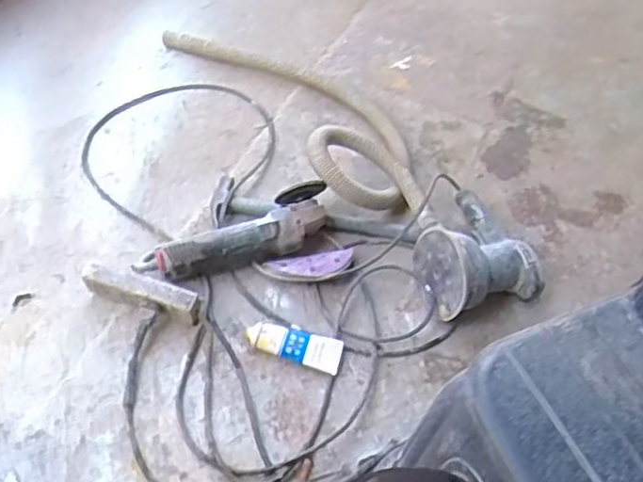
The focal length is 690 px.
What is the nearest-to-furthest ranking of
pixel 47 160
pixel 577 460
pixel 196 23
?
pixel 577 460
pixel 47 160
pixel 196 23

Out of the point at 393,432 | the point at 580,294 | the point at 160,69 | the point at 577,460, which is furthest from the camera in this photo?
the point at 160,69

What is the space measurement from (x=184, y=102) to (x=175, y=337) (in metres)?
0.546

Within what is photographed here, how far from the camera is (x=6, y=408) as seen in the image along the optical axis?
92.0cm

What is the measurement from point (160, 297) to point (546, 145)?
0.830 m

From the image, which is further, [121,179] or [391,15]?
[391,15]

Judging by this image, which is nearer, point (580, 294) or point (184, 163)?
point (580, 294)

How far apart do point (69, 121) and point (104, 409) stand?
2.012 feet

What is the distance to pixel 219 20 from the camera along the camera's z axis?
1.573 m

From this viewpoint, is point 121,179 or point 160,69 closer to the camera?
point 121,179

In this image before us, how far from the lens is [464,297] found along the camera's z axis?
99.3cm

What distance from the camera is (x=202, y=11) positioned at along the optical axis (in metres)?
1.600

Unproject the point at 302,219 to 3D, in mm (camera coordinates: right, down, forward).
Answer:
(-29, -33, 1089)

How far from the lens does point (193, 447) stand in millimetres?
902

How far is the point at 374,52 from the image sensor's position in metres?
1.481

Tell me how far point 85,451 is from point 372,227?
1.751 ft

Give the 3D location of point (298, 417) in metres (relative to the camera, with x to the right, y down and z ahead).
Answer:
(-0.031, 0.241, 0.943)

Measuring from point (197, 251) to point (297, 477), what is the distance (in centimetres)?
35.8

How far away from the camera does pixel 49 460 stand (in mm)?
877

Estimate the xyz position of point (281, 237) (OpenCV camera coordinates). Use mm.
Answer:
(-61, -5, 1066)

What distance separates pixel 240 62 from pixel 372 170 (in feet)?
1.283

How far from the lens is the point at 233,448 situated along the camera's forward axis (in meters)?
0.904

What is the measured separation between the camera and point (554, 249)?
117.0cm
